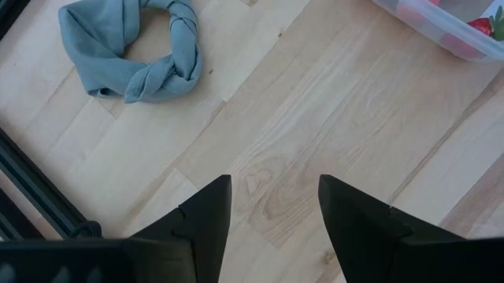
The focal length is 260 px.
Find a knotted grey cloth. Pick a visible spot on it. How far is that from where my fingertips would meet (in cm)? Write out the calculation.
Where the fingertips would meet: at (277, 188), depth ≈ 11.0 cm
Knotted grey cloth: at (98, 22), depth ≈ 27.9 cm
Forward = object depth - fingertip depth = 27.9 - 11.0 = 16.9 cm
Right of the fingertips ≈ -18.2 cm
Down from the fingertips ≈ -15.4 cm
Distance = sqrt(forward^2 + right^2 + down^2) = sqrt(16.9^2 + (-18.2)^2 + (-15.4)^2) = 29.2 cm
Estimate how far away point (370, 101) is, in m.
0.252
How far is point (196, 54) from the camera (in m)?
0.268
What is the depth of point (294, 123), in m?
0.263
